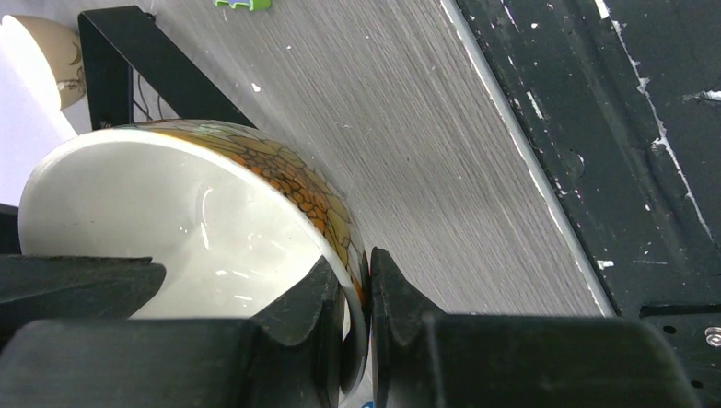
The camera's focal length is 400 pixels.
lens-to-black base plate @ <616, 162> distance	214 mm.
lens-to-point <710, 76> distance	173 mm.
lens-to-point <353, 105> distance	305 mm.
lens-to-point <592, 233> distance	239 mm.
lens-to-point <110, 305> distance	141 mm.
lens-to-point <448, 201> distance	294 mm.
